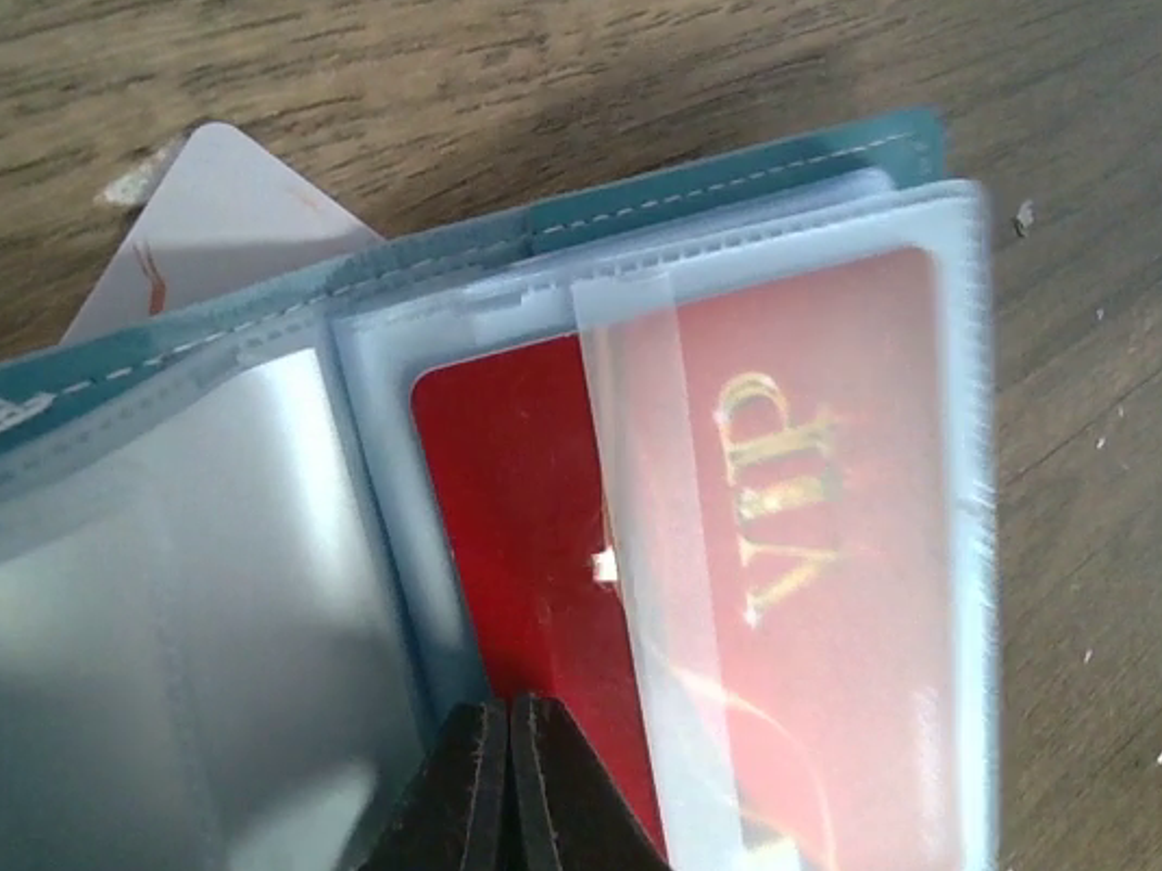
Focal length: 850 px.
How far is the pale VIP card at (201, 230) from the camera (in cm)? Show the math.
Actual span ≈ 1.3 cm
Opposite edges: (177, 156), (223, 295)
Span in pixels = sqrt((223 - 177)^2 + (295 - 156)^2) = 146 px
Distance = focal length * actual span / span in pixels = 850 * 1.3 / 146 = 7.6 cm
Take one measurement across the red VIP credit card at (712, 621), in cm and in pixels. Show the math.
Actual span ≈ 5.4 cm
Opposite edges: (492, 679), (948, 561)
Span in pixels = sqrt((948 - 492)^2 + (679 - 561)^2) = 471 px
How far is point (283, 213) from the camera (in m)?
0.083
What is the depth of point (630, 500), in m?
0.087
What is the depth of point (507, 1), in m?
0.091
